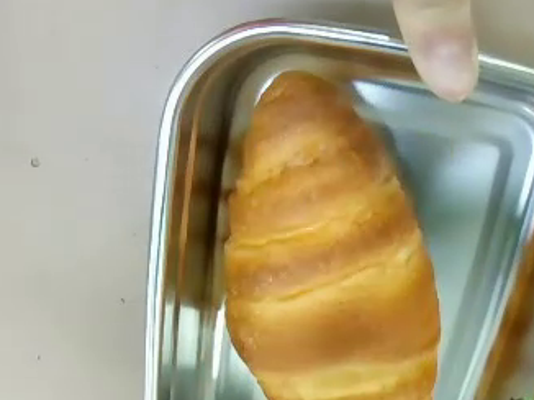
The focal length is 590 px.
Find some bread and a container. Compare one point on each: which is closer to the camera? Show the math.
Bread: pixel (333, 310), depth ≈ 16.8 cm
Container: pixel (526, 176), depth ≈ 19.4 cm
Depths: 16.8 < 19.4
Closer to the camera: bread
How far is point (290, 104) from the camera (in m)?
0.164
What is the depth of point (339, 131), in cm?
16.5
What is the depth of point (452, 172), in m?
0.197
